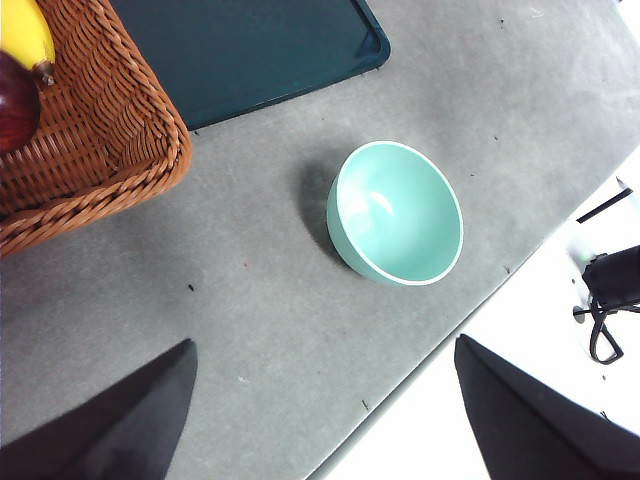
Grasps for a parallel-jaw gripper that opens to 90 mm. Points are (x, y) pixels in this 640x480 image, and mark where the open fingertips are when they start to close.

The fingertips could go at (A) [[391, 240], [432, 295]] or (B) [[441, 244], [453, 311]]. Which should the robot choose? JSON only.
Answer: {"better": "A", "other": "finger_hits_object"}

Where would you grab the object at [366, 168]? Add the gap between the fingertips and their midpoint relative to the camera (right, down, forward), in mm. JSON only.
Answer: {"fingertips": [[298, 206], [349, 218]], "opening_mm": 44, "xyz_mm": [-2, -22, 354]}

